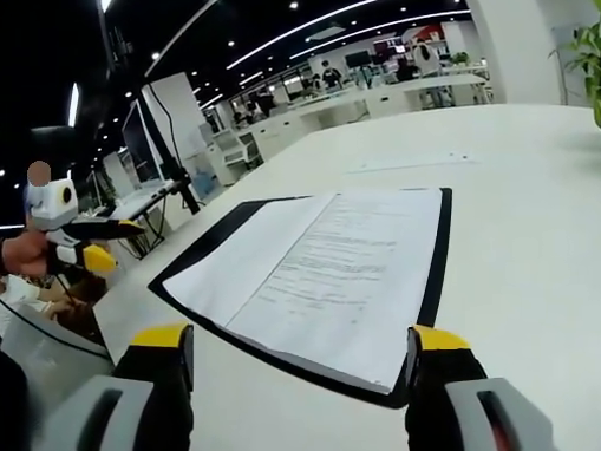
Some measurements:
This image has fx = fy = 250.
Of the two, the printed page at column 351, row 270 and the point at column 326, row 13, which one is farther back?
the point at column 326, row 13
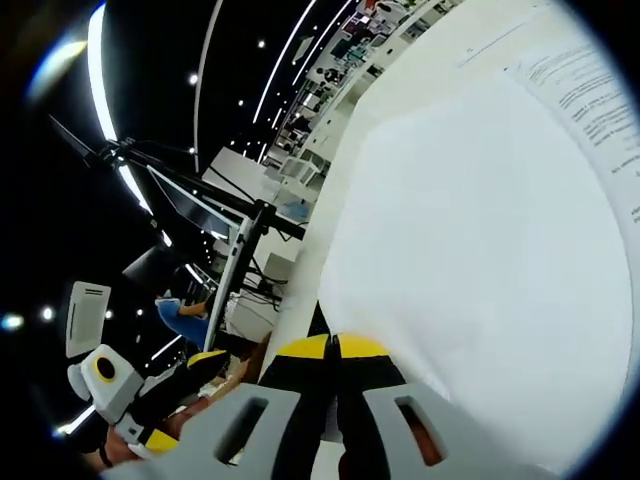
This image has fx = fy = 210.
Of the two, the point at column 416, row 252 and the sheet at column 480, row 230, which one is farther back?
the point at column 416, row 252
